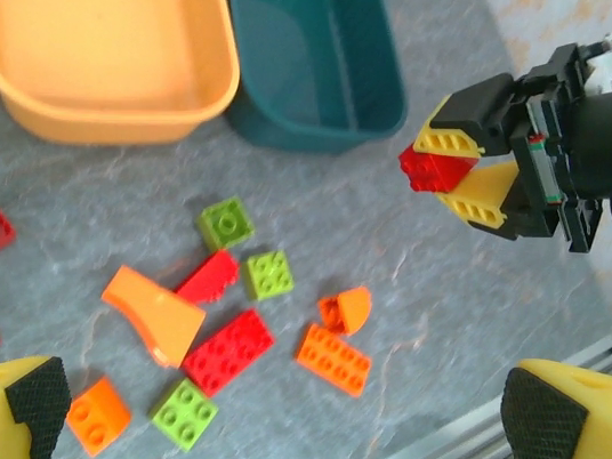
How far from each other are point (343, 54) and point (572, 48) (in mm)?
260

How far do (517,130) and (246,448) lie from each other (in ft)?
0.892

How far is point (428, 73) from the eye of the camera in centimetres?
54.4

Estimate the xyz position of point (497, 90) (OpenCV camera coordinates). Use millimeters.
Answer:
(112, -82, 266)

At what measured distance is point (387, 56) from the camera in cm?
42.2

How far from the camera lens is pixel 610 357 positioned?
1.904 feet

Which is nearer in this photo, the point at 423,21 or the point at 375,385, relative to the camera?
the point at 375,385

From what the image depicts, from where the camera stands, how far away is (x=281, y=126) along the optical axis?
1.083ft

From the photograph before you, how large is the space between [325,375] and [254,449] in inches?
2.99

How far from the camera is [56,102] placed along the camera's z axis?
0.309 metres

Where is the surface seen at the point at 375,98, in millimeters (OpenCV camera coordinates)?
(66, -126, 433)

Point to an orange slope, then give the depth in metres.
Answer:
[154, 313], 0.282 metres

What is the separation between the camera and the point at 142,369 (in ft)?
0.981

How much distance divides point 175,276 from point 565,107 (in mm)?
266

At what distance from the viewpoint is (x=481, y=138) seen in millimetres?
256

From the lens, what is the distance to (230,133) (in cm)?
38.1

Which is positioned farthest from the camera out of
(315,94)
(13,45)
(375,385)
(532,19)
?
(532,19)

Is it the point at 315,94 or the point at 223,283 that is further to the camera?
the point at 315,94
